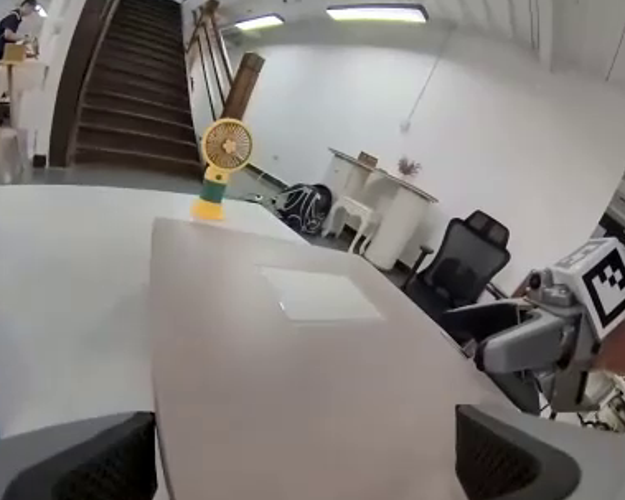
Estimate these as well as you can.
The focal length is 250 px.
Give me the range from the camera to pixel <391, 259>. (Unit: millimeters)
About 2163 millimeters.
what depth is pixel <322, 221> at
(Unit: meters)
About 2.307 meters.
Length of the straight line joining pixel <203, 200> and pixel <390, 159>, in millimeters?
About 2584 millimeters.
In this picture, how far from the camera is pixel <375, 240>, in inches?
About 86.6 inches.
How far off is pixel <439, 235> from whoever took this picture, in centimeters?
About 226.4 centimeters.
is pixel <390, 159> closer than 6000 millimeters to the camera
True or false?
True.
